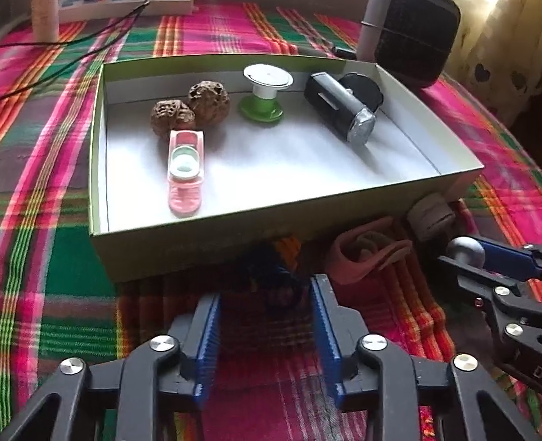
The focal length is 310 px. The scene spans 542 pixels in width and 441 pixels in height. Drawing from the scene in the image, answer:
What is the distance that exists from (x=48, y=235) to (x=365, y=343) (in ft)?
0.485

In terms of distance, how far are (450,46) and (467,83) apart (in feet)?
1.618

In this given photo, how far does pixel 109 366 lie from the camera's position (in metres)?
0.071

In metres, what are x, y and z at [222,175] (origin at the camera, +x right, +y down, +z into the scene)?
(-0.028, -0.026, 0.172)

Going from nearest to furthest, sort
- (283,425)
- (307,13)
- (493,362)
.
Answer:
(283,425) < (493,362) < (307,13)

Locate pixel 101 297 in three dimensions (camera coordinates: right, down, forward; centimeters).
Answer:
(-7.3, 3.4, 11.7)

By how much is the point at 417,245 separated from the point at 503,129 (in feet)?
1.169

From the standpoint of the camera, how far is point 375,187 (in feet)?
0.453

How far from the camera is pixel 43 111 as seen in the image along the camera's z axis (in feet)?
0.589

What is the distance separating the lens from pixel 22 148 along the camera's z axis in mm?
154

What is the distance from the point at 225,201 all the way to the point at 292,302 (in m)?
0.063

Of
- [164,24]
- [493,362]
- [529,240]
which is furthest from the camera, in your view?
[164,24]

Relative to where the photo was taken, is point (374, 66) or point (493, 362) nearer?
point (493, 362)

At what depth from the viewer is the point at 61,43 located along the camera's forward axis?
247 millimetres

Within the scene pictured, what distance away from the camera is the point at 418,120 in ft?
0.756

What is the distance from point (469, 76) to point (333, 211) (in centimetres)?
78.6

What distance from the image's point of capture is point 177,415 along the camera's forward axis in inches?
3.77

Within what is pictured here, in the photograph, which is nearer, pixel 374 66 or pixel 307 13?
pixel 374 66

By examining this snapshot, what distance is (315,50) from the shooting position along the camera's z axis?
0.326m

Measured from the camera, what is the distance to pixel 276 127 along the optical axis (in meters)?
0.211

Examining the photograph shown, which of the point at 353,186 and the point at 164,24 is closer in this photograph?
the point at 353,186

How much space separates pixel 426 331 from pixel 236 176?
0.134 m

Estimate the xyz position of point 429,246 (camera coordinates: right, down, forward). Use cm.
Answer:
(9.8, 1.7, 17.4)
